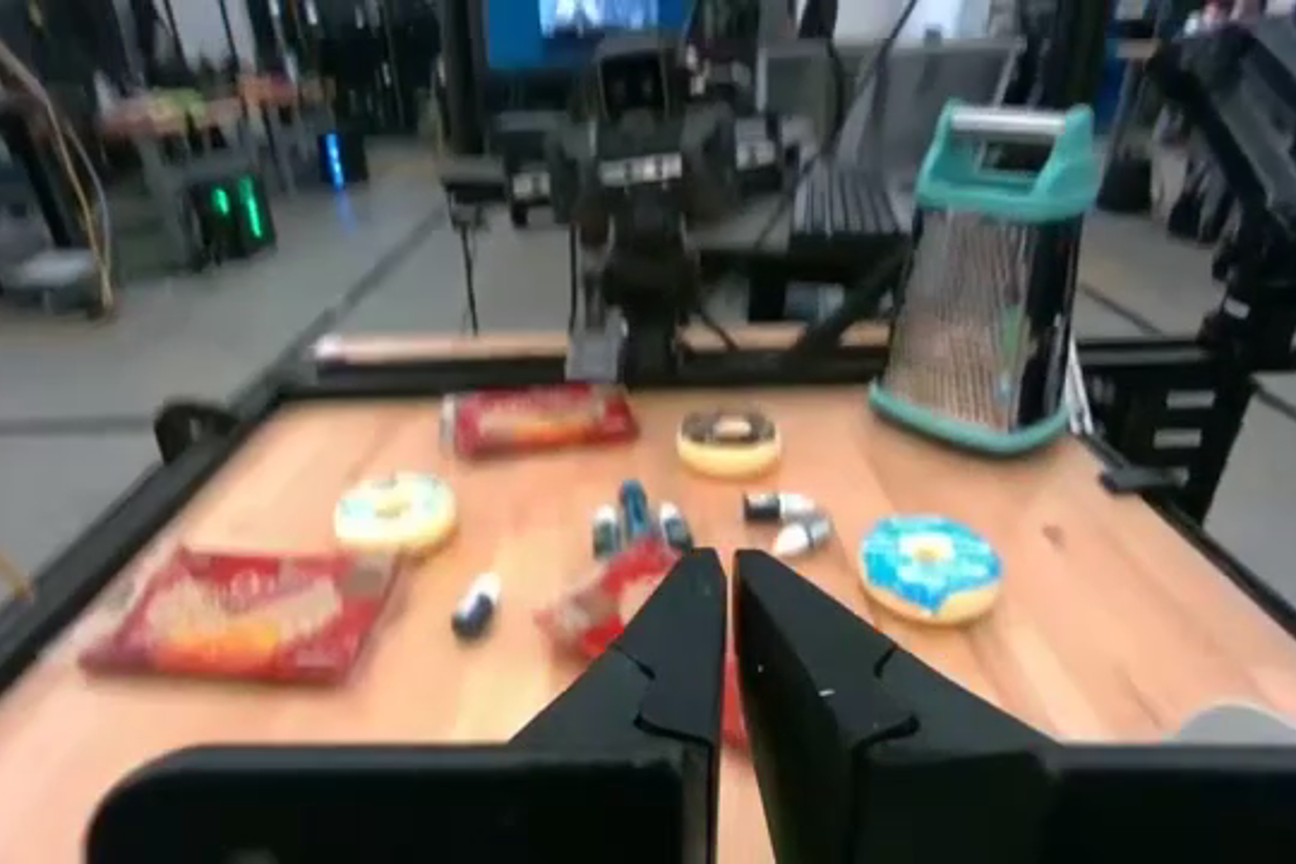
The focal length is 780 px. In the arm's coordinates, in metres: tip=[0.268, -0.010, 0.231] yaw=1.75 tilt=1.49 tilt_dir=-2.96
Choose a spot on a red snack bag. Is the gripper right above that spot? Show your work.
Red snack bag: at (582, 622)
Going straight down, the gripper lands: below the image
Gap right in the image ≈ -0.058 m
Gap up in the image ≈ 0.268 m
Image right, in the arm's axes = (cos(yaw), sin(yaw)) = (cos(1.75), sin(1.75)) = (-0.178, 0.984)
Image up, in the arm's axes = (-sin(yaw), cos(yaw)) = (-0.984, -0.178)
Move = gap right * image right + gap up * image up = -0.058 * (-0.178, 0.984) + 0.268 * (-0.984, -0.178) = (-0.253, -0.105) m
New position = tip + move = (0.268, -0.010) + (-0.253, -0.105) = (0.015, -0.115) m
Distance to move = sqrt((-0.253)^2 + (-0.105)^2) = 0.274 m
Lined up (within 0.02 m)? 0.274 >= 0.02, so no
